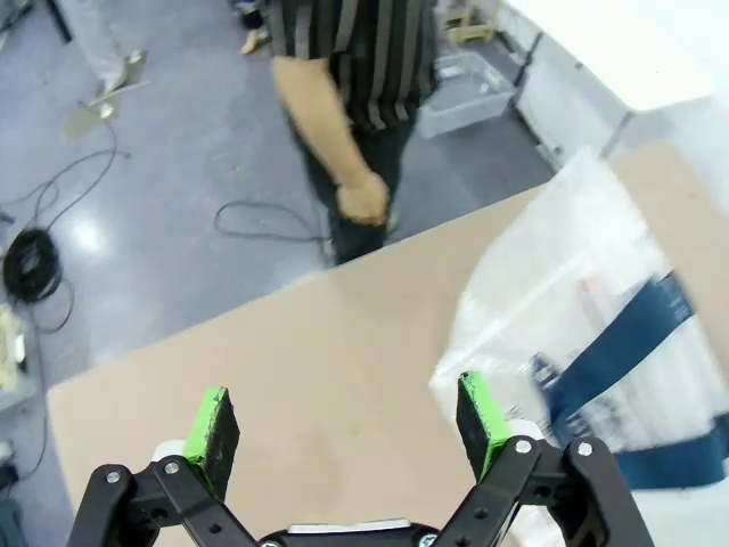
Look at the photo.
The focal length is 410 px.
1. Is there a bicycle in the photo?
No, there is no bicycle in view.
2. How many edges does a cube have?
Twelve edges
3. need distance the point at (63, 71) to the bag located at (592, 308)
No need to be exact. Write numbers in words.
Three hundred thirty-nine centimetres
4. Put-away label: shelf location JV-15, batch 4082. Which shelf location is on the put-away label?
JV-15
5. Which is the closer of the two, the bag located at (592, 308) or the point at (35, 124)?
The bag located at (592, 308)
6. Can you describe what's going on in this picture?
A gripper with green-edged fingertips is over a tan tabletop with a white and blue plastic bag on it, while a person in a striped shirt stands on the far side.
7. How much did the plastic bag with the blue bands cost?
The photo can't tell me what the bag cost.
